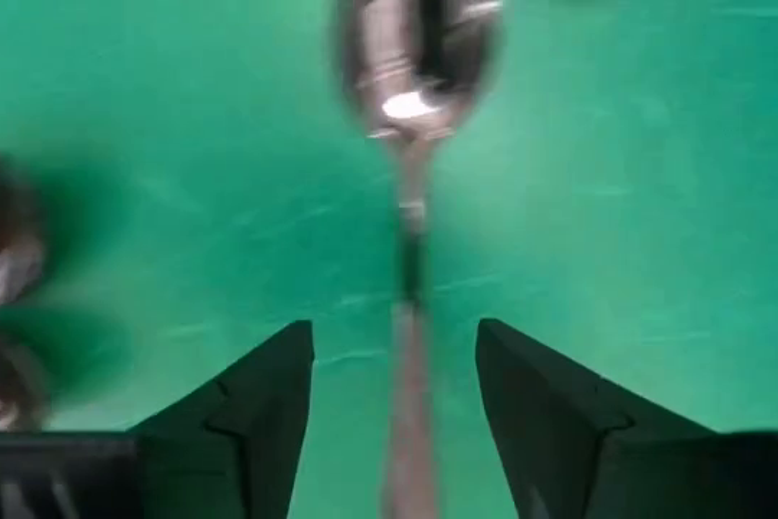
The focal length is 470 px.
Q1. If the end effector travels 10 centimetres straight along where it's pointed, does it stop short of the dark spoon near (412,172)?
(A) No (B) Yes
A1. (A)

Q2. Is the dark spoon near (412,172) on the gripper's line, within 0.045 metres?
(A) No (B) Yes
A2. (B)

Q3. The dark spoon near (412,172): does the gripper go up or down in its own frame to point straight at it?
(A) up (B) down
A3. (A)

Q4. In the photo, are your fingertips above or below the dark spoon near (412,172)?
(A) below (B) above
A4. (A)

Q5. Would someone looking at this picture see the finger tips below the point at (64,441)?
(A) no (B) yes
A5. (A)

